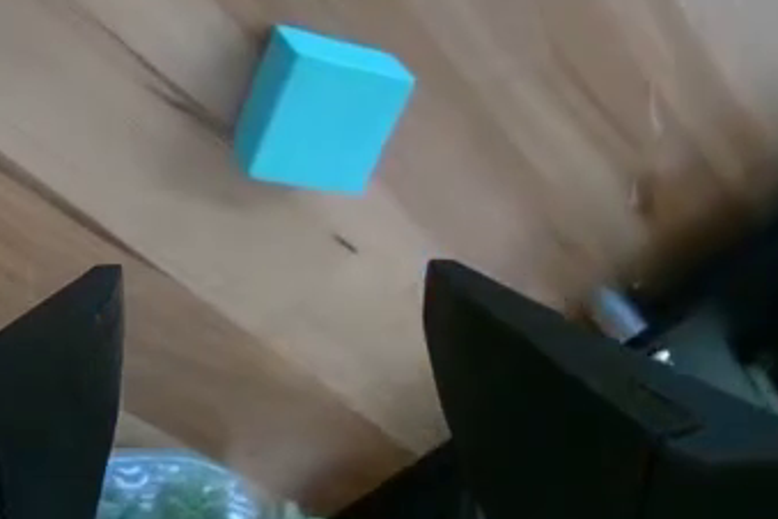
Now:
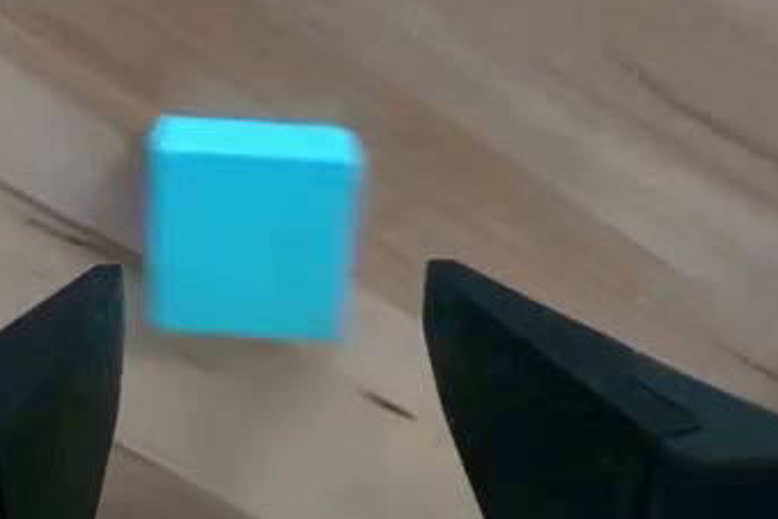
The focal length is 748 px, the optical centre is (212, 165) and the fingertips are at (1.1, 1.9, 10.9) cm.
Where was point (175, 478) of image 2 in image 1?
[179, 287]
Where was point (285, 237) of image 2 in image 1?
[357, 123]
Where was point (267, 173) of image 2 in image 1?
[363, 80]
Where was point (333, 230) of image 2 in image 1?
[382, 124]
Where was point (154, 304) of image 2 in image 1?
[250, 162]
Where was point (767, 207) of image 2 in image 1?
[588, 138]
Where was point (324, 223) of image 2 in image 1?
[378, 118]
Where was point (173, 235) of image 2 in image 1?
[281, 114]
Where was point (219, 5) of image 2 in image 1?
out of view
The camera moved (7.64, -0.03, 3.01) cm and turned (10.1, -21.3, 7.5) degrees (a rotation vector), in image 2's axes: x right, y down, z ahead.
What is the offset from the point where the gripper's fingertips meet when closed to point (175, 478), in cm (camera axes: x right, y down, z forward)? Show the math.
In image 1: (179, 287)
Lens distortion: small
With the camera's turn undone = (179, 287) rotated by (-10.1, 21.3, -7.5) degrees = (500, 425)
Shift in x = 500 - 175 = 325 px
Pixels from centre = 500 - 212 = 288 px
Depth = (focal length · move right - pixels from centre · move ahead) / shift = (748 · 7.64 - 288 · 3.01) / 325 = (5714.72 - 866.88) / 325 = 4847.84 / 325 = 14.9 cm
Right of the camera = (x - centre x) · depth / focal length = (175 - 212) · 14.9 / 748 = -0.7 cm
Down from the camera = (y - centre y) · depth / focal length = (478 - 165) · 14.9 / 748 = 6.2 cm
From the fingertips = (right, down, depth) - fingertips = (-0.7, 6.2, 14.9) - (1.1, 1.9, 10.9) = (-1.8, 4.3, 4.0) cm
Between the fingers? no
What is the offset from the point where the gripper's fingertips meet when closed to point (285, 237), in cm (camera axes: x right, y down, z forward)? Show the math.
In image 1: (357, 123)
Lens distortion: small
With the camera's turn undone = (357, 123) rotated by (-10.1, 21.3, -7.5) degrees = (686, 218)
Shift in x = 686 - 285 = 401 px
Pixels from centre = 686 - 212 = 474 px
Depth = (focal length · move right - pixels from centre · move ahead) / shift = (748 · 7.64 - 474 · 3.01) / 401 = (5714.72 - 1426.74) / 401 = 4287.98 / 401 = 10.7 cm
Right of the camera = (x - centre x) · depth / focal length = (285 - 212) · 10.7 / 748 = 1.0 cm
Down from the camera = (y - centre y) · depth / focal length = (237 - 165) · 10.7 / 748 = 1.0 cm
From the fingertips = (right, down, depth) - fingertips = (1.0, 1.0, 10.7) - (1.1, 1.9, 10.9) = (-0.1, -0.9, -0.2) cm
Between the fingers? yes
